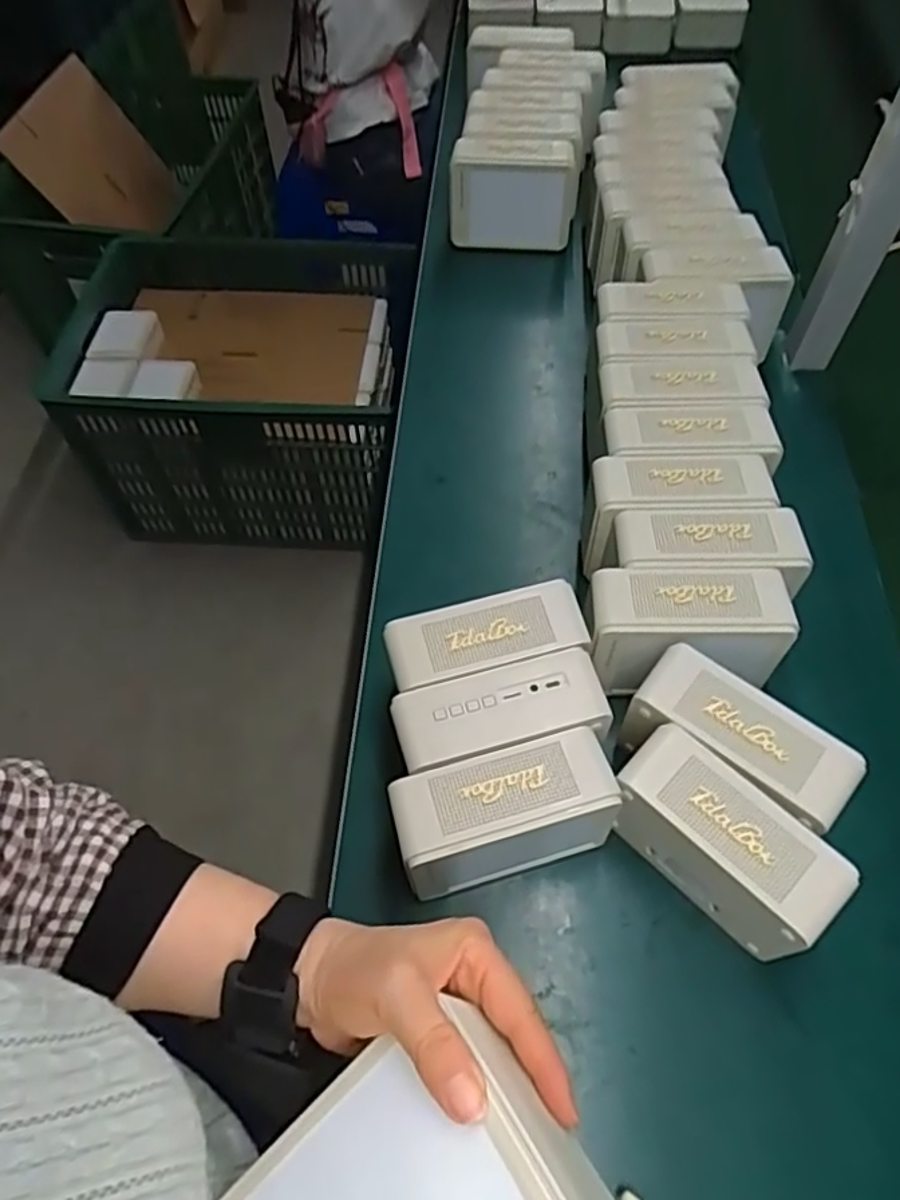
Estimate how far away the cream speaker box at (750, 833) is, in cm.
48.6
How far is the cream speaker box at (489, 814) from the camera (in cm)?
50.0
